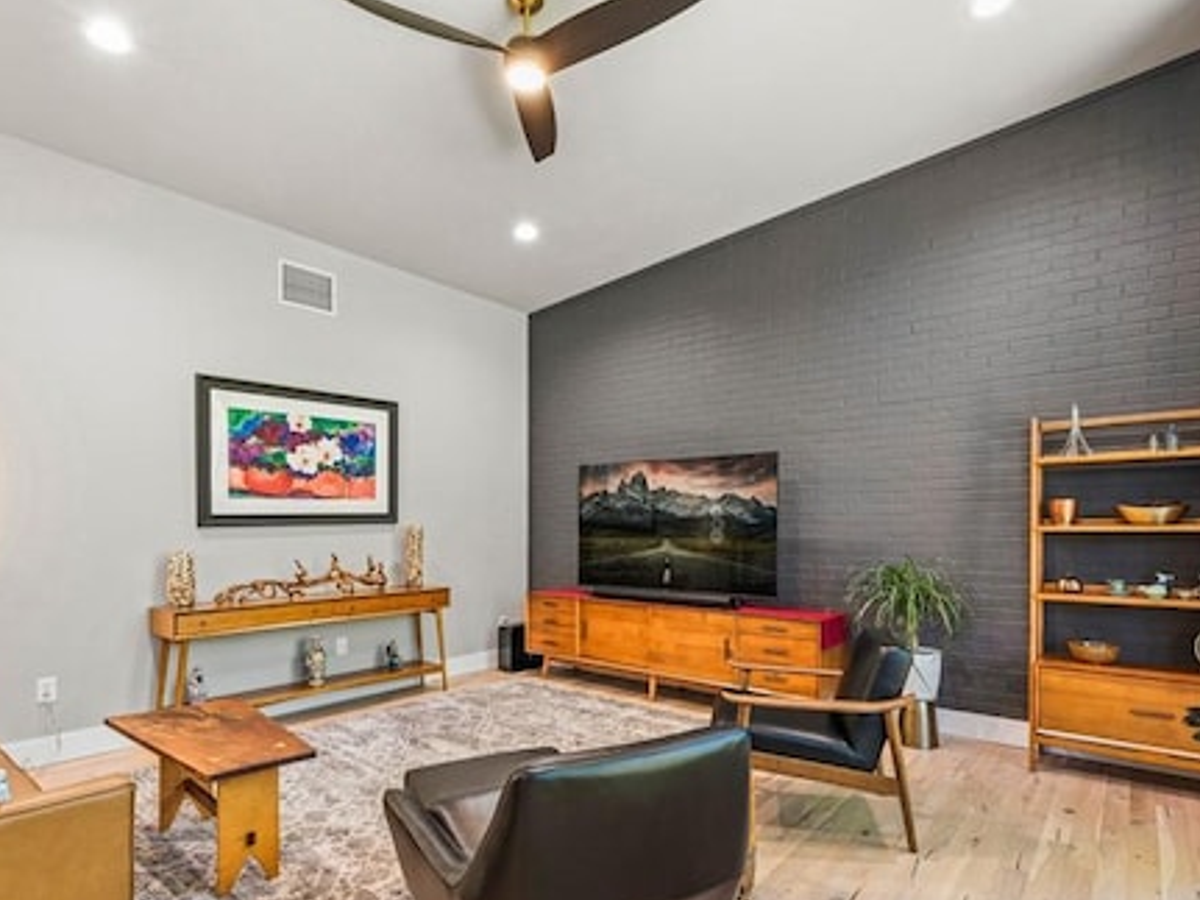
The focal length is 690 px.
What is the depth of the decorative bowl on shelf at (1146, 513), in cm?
327.1
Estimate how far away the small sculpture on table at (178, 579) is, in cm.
399.4
